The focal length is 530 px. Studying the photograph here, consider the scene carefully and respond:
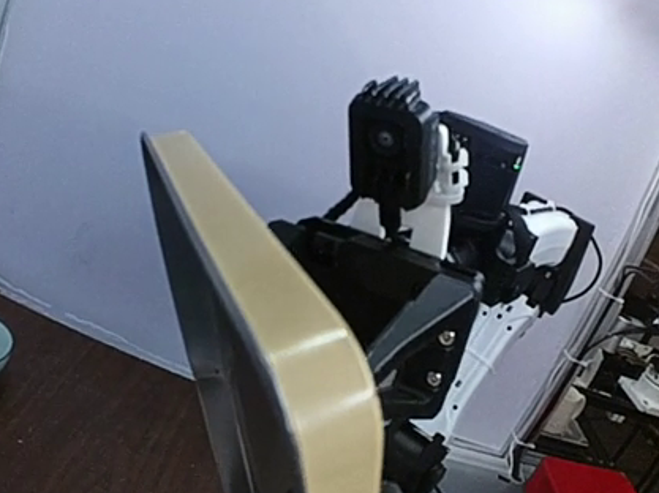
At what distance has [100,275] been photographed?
0.789m

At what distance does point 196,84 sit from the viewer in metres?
0.700

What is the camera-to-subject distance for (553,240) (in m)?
0.484

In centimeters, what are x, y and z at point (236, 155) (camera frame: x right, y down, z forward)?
(-13.0, -12.6, 72.6)

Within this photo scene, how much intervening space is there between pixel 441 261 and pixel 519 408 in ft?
2.196

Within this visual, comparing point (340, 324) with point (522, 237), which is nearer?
point (340, 324)

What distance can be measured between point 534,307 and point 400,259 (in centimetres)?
38.8

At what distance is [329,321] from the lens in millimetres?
64

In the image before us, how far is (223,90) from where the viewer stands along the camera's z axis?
70.1 cm

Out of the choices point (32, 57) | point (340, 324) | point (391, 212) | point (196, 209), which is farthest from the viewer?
point (32, 57)

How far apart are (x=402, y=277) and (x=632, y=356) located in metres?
1.288

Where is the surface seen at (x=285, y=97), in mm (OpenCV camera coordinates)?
(-60, -202, 700)

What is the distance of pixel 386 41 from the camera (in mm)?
672

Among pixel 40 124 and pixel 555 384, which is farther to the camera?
pixel 555 384

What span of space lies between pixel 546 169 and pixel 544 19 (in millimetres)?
213

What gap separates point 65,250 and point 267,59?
1.433 ft

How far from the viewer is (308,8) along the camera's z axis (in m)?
0.664

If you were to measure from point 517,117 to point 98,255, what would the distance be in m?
0.656

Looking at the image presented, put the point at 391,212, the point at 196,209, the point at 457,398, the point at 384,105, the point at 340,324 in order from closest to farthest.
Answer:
the point at 340,324
the point at 196,209
the point at 384,105
the point at 391,212
the point at 457,398

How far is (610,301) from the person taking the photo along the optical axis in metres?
0.729

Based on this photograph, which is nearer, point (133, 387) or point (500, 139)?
point (500, 139)

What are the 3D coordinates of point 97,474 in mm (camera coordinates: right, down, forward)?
(-259, 256, 520)

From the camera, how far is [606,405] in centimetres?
117.8
